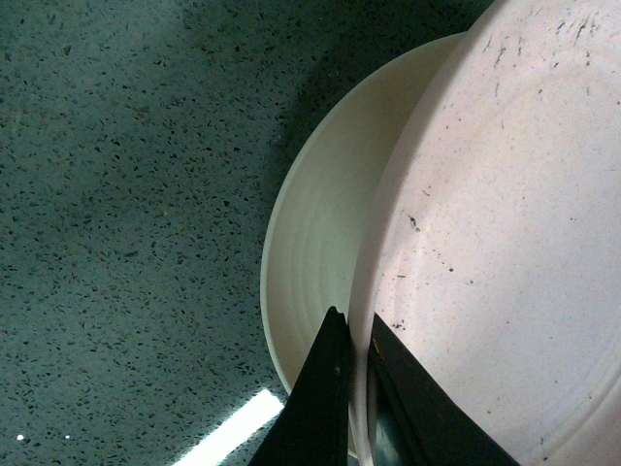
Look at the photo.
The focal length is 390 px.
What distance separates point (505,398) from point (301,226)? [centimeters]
About 10.6 cm.
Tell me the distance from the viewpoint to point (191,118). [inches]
About 6.8 in.
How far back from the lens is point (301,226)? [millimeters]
About 169 mm.
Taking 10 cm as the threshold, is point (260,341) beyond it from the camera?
Yes.
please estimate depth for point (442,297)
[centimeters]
About 12.2 cm.
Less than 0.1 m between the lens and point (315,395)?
Yes.
